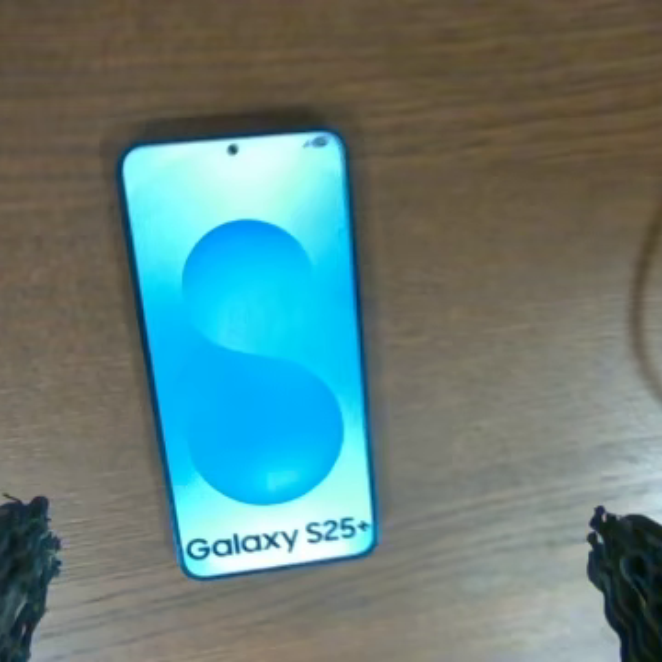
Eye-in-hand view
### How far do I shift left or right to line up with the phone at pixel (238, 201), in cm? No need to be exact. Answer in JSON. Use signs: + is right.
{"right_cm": -3}

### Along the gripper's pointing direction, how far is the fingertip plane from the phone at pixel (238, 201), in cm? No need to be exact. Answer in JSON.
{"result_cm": 13}

